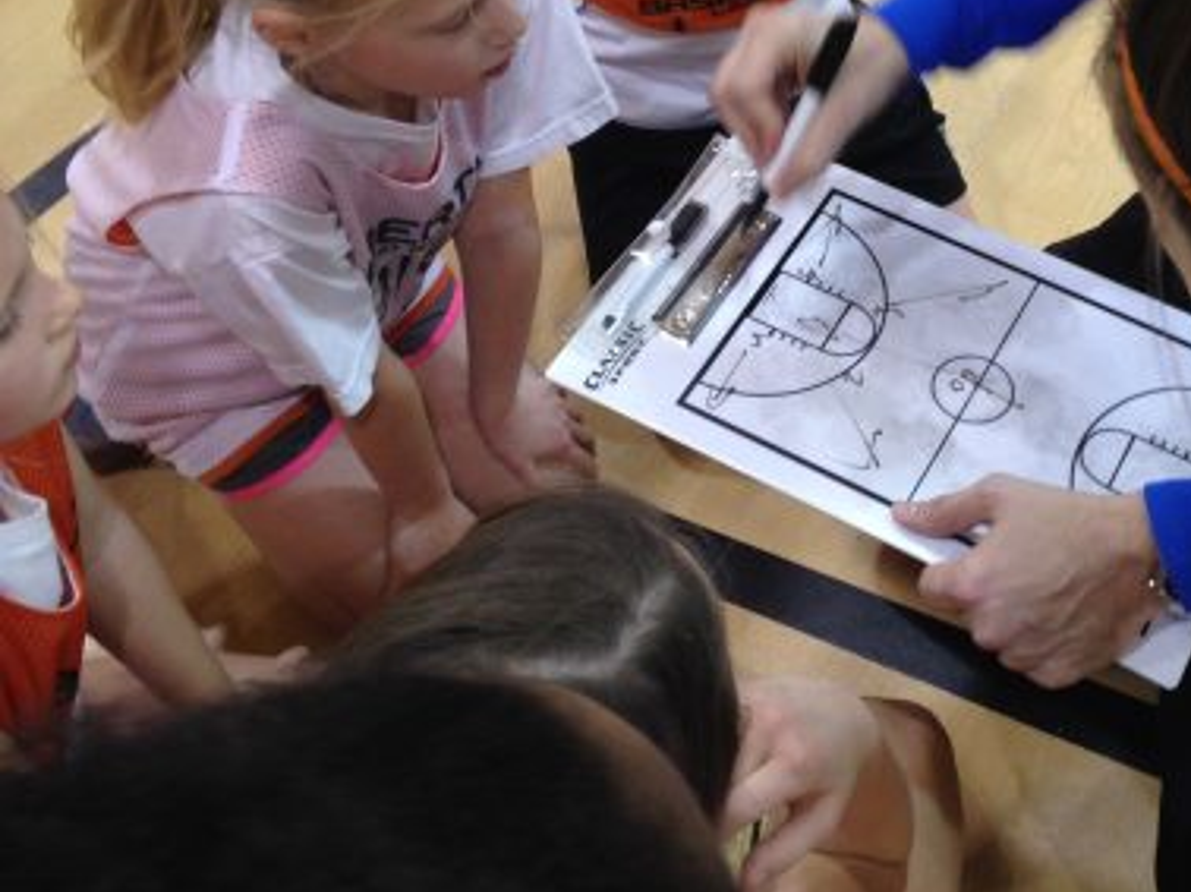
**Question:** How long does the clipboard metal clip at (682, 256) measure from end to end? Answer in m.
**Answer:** ~0.15 m

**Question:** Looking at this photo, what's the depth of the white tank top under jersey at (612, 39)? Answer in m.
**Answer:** ~1.97 m

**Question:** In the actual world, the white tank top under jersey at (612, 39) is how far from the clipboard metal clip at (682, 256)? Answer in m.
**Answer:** ~0.33 m

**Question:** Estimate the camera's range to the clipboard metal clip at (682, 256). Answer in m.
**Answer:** ~1.69 m

